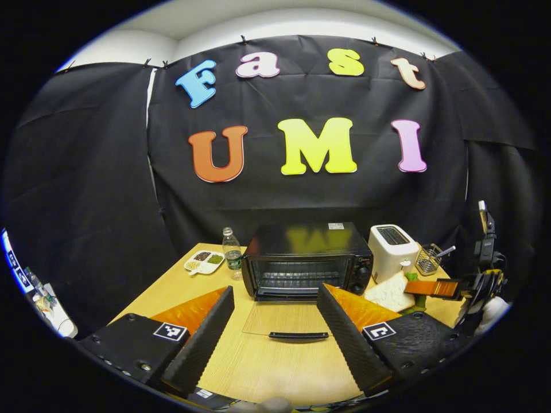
* **sensor-to-point at (229, 82) distance (mm):** 678
* **the point at (330, 297) camera depth (mm):** 112
* **the point at (309, 320) observed depth (mm):** 381
* **sensor-to-point at (226, 334) distance (mm):** 346
